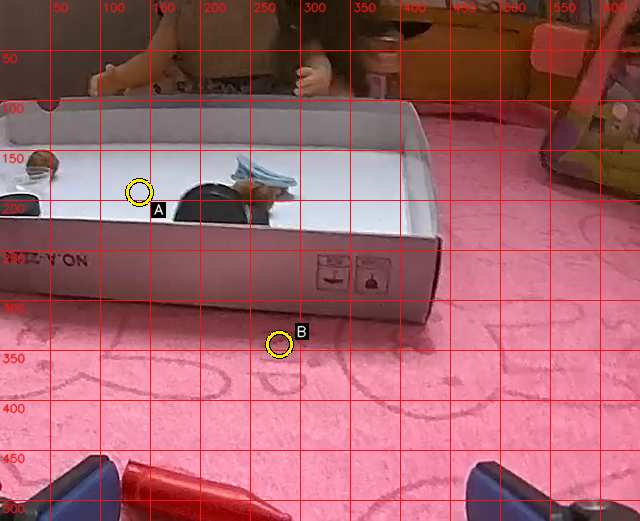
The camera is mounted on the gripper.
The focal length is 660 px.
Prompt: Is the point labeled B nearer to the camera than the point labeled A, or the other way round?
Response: the point labeled B

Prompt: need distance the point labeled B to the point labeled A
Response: ~0.171 meters

